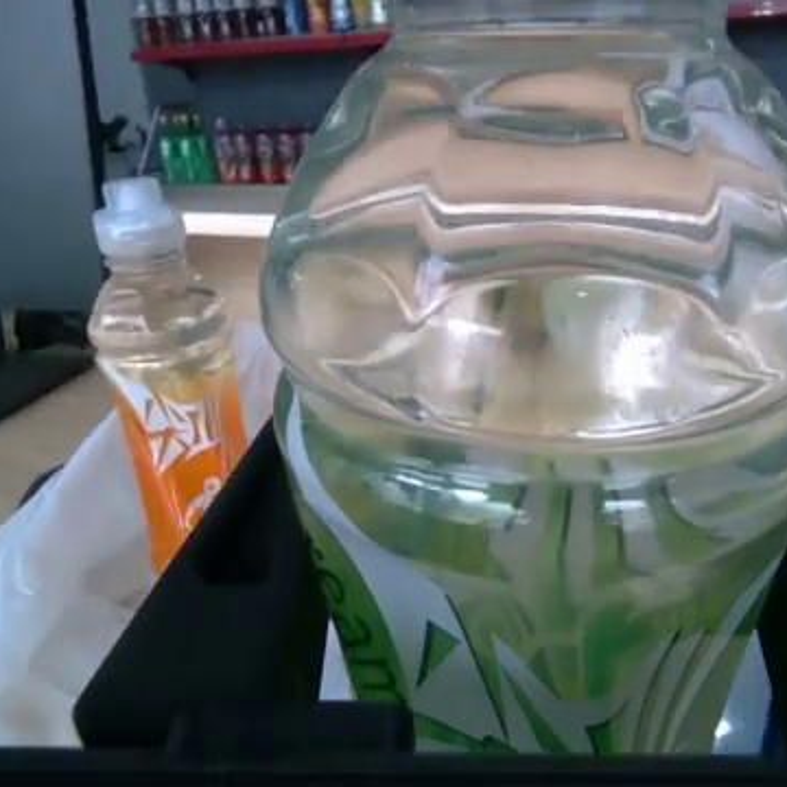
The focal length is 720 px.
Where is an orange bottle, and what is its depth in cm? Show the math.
Position in the image: (160, 320)
Edge pixels: (114, 382), (232, 350)
Size in the image = √((232 - 114)² + (382 - 350)²) = 122 px
Real size ≈ 5.9 cm
Distance from the camera = focal length × real size / size in the image = 720 × 5.9 / 122 = 34.8 cm
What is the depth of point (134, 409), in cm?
36.4
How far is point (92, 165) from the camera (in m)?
0.60
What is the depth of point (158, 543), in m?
0.41
